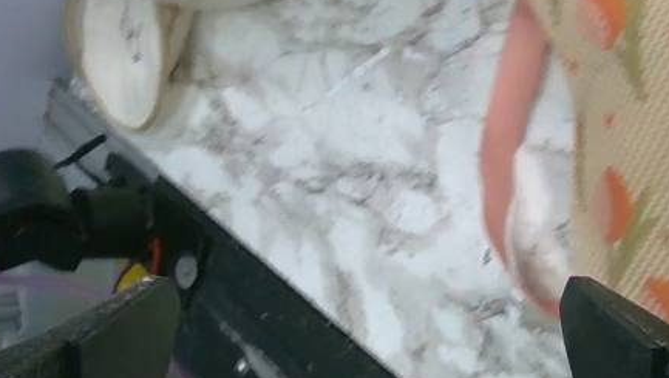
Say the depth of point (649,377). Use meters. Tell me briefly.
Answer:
The distance between the lens and point (649,377) is 0.094 m.
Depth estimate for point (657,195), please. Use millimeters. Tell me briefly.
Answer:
Point (657,195) lies at roughly 242 mm from the camera.
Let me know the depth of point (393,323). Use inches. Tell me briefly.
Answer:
From where the picture was taken, point (393,323) is about 15.6 in away.
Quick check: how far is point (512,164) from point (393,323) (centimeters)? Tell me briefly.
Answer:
The distance from point (512,164) to point (393,323) is 12.4 cm.
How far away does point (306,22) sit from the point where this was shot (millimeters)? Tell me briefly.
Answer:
Seen from the camera, point (306,22) lies at a depth of 468 mm.
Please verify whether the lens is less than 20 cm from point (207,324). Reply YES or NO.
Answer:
NO
